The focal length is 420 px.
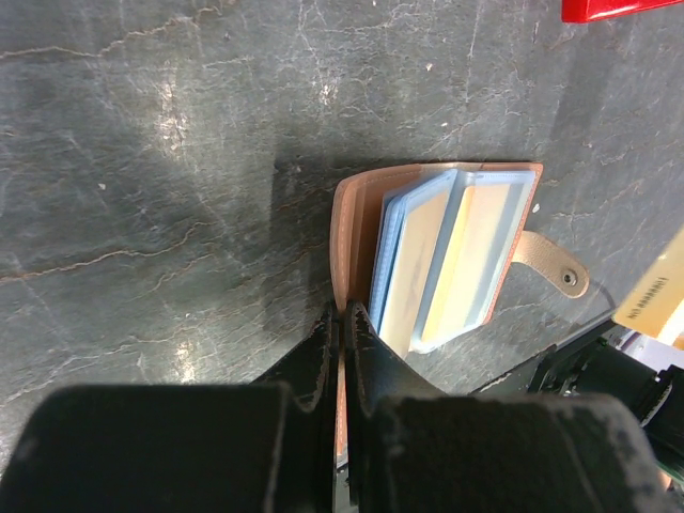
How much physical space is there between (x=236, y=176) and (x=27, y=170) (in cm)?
5.1

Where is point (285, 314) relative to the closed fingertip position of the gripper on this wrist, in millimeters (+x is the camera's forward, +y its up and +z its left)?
(16, -3, 23)

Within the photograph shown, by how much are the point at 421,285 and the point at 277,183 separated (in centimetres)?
6.9

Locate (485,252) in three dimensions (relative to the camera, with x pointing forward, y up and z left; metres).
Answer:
(0.198, 0.002, -0.065)

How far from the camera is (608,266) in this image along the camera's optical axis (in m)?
0.395

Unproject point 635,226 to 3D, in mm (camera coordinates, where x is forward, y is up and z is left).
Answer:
(391, 30, -270)

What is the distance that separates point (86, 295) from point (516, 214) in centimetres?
18.3

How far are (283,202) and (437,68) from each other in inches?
3.07

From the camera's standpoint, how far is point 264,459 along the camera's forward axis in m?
0.030

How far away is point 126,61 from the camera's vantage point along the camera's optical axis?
9.8 cm

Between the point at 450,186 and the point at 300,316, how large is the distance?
7.9cm

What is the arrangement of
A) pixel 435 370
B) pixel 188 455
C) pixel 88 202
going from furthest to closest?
pixel 435 370, pixel 88 202, pixel 188 455

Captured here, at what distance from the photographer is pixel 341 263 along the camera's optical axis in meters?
0.132

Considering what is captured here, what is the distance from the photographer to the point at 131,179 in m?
0.110

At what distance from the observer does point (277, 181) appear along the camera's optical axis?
5.39 inches

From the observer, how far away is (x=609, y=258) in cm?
38.5

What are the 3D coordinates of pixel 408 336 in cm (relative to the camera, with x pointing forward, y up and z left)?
(17.4, -3.3, -2.5)

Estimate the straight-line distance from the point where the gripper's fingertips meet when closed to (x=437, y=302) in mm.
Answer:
52

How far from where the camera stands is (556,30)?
19.1 centimetres

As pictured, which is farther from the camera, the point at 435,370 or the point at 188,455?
the point at 435,370

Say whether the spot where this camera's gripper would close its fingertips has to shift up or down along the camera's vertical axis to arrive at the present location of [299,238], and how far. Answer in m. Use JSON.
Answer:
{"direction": "up", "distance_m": 0.027}

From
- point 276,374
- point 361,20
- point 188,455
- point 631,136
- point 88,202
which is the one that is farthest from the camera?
point 631,136

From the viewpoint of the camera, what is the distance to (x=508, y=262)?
22.8 centimetres

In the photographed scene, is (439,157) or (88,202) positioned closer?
(88,202)

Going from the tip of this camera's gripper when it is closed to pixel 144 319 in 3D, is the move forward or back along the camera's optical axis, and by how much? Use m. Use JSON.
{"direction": "back", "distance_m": 0.019}

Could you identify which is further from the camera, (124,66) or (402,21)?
(402,21)

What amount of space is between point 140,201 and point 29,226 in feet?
0.084
